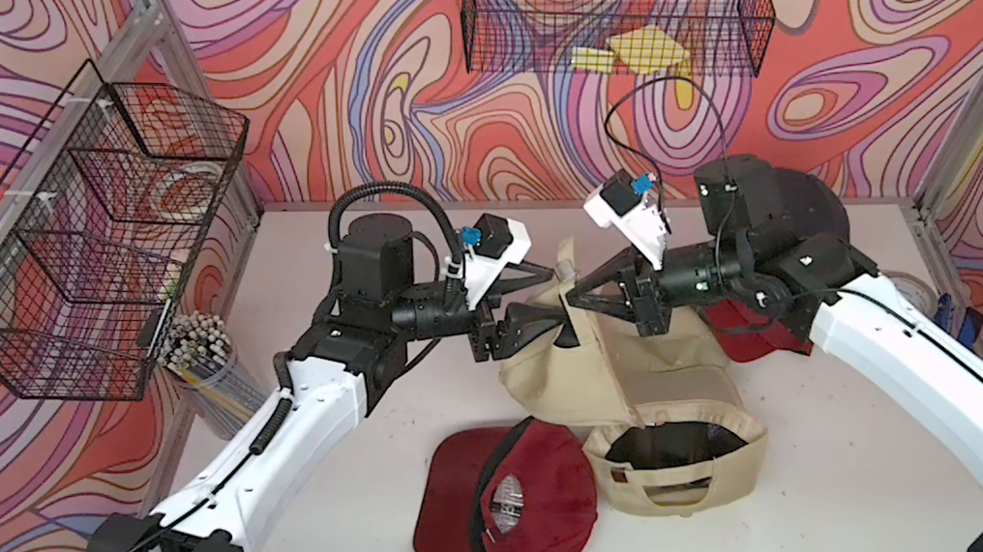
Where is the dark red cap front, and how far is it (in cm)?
(517, 504), 89.0 cm
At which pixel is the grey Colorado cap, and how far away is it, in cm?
(778, 203), 60.7 cm
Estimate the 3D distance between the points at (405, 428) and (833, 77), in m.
0.815
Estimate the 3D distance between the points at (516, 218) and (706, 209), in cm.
17.5
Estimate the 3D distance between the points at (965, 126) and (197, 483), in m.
1.166
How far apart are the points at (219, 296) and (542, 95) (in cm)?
61.9
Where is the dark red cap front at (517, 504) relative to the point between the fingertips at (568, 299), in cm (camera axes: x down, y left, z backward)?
26.4, 6.2, -17.1
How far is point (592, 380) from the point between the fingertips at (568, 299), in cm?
8.7
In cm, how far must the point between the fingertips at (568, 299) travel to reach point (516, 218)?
10.6
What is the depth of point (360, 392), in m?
0.584
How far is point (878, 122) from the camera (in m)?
1.148
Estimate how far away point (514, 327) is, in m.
0.674
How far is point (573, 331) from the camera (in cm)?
72.6
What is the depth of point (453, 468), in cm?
90.5
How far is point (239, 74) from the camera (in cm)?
106.8
